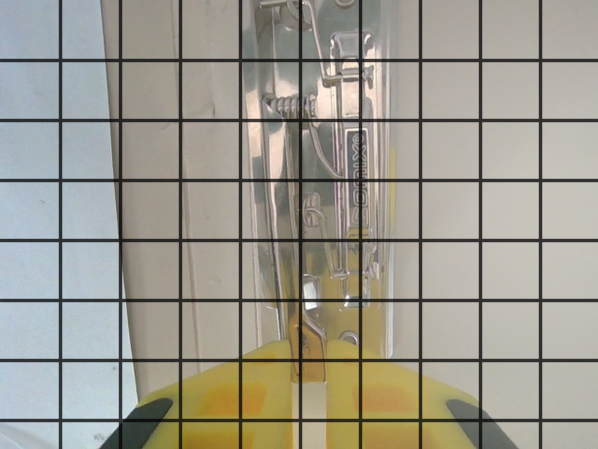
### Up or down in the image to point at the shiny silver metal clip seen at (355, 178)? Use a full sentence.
For the fingers to point right at the shiny silver metal clip seen at (355, 178), the wrist-cam view says move up.

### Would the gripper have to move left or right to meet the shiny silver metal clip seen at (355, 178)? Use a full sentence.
Compared with the jaws, the shiny silver metal clip seen at (355, 178) is off to the right.

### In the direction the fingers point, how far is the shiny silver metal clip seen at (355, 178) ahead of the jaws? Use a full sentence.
The remaining forward travel before the fingers are even with the shiny silver metal clip seen at (355, 178) is 17 millimeters.

